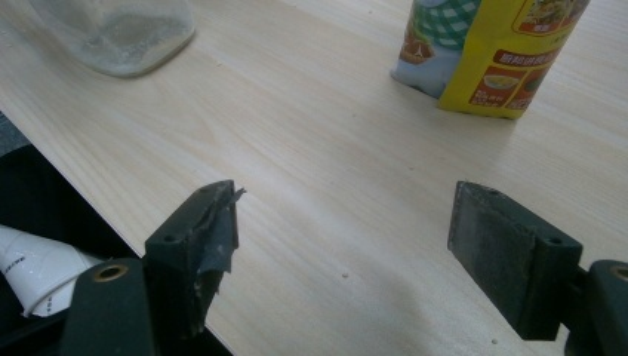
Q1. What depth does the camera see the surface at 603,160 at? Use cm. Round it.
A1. 16 centimetres

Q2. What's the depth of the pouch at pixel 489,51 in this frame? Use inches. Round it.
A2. 5 inches

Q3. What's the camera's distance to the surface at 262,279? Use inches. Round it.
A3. 5 inches

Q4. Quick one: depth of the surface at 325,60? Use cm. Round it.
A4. 21 centimetres

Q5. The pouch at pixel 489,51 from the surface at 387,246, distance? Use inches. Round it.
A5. 4 inches

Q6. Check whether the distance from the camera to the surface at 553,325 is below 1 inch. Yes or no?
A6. no

